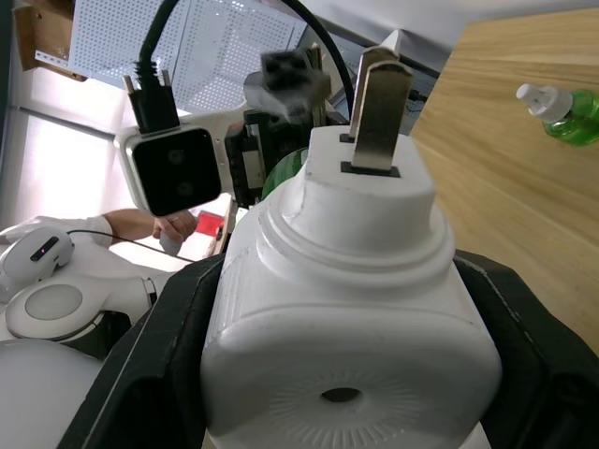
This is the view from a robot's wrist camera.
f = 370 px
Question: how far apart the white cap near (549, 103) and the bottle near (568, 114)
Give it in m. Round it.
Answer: 0.02

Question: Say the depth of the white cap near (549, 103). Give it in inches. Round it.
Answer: 12

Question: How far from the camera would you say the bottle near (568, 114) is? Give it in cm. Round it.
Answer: 32

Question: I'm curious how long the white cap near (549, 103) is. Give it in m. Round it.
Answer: 0.04

